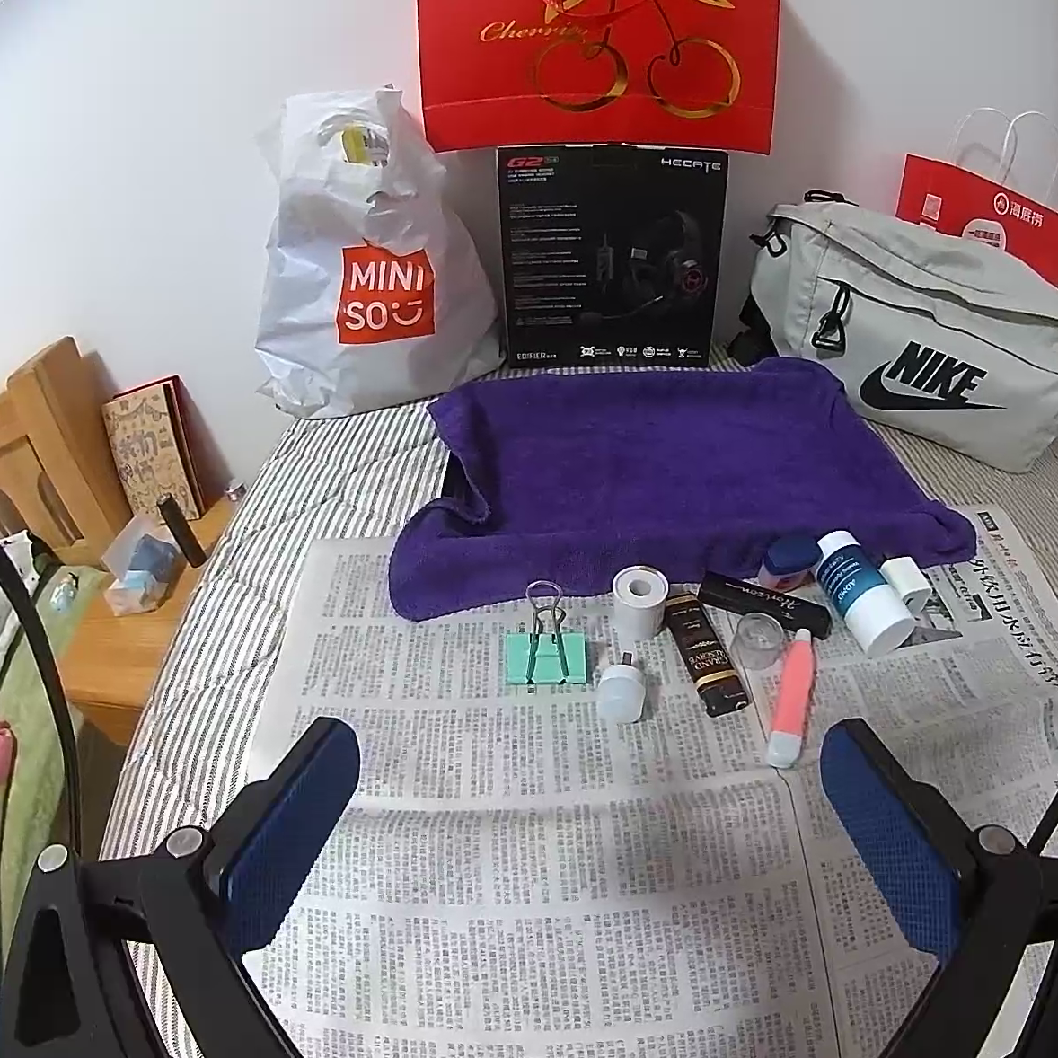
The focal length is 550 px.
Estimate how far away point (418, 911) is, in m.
0.19
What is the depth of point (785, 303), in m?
0.48
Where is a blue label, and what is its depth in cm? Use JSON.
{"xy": [847, 575], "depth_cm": 29.6}
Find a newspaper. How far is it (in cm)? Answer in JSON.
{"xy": [547, 903], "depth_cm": 19.7}
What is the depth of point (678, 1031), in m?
0.16
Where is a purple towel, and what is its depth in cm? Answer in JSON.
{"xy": [577, 478], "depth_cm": 40.1}
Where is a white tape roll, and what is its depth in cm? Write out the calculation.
Location: (642, 591)
Edge pixels: (641, 566), (641, 640)
Size in pixels = 640 - 566 = 74 px
Actual size ≈ 4.1 cm
Distance from the camera = focal length × actual size / size in pixels = 550 × 4.1 / 74 = 30.5 cm
